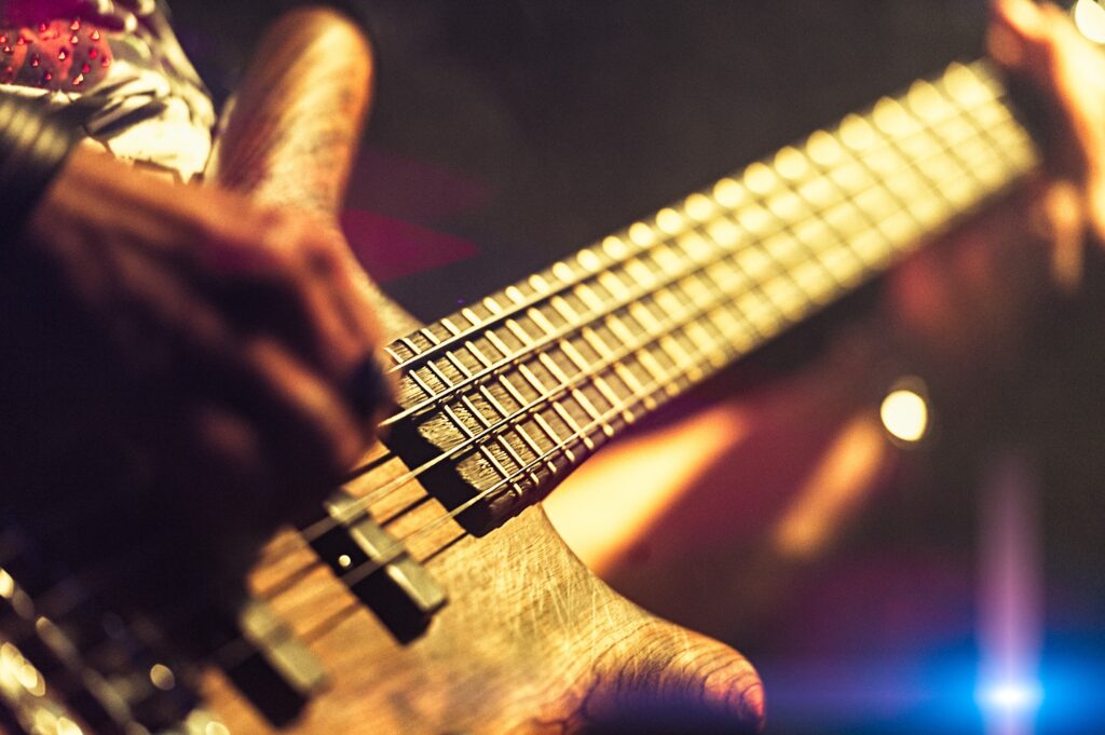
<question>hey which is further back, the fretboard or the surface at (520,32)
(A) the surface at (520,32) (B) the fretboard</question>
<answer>A</answer>
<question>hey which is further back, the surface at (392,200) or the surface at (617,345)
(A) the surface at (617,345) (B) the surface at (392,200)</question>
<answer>B</answer>
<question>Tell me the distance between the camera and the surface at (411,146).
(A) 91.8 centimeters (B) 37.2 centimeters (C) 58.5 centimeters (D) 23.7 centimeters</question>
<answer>C</answer>
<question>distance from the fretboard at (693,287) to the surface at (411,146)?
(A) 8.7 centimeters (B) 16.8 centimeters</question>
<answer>B</answer>
